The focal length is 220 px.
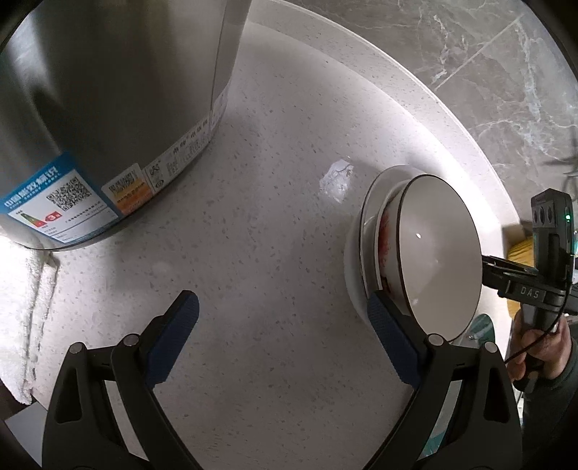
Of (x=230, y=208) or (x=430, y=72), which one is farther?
(x=430, y=72)

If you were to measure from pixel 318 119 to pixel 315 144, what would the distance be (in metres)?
0.050

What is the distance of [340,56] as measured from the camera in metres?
0.343

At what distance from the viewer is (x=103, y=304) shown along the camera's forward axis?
0.146 meters

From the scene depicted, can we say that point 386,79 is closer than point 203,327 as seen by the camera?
No

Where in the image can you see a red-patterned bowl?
(385, 246)

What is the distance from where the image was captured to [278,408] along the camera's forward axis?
0.552ft

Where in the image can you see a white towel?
(25,311)

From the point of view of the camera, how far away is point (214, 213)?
0.204 meters

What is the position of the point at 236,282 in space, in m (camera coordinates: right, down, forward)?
(-0.041, 0.045, 0.194)

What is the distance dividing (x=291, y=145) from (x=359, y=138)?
11.9 centimetres

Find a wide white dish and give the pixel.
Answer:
[352,268]

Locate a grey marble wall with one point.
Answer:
[488,54]

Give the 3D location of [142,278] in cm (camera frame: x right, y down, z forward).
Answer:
(-12.3, 4.1, 16.6)

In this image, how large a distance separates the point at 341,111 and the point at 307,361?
1.108ft

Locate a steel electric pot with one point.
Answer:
(101, 119)

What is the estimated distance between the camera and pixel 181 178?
0.201 metres

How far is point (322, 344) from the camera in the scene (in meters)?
0.201

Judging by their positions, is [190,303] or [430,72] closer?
[190,303]

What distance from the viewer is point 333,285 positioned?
22.1 centimetres

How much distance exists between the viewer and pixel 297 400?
0.176 m

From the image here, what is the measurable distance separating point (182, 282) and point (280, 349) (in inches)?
4.19
